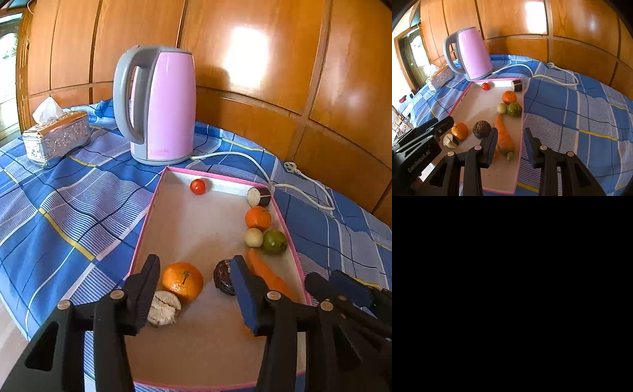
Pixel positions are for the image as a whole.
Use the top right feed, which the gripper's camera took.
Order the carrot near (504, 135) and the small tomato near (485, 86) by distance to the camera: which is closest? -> the carrot
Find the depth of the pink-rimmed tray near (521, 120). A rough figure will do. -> roughly 18 cm
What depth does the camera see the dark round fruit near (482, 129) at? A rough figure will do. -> roughly 17 cm
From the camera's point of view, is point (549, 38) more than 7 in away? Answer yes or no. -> yes
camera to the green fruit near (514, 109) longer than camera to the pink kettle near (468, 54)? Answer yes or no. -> no
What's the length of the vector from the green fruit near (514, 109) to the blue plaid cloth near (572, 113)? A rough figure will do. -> roughly 16 cm
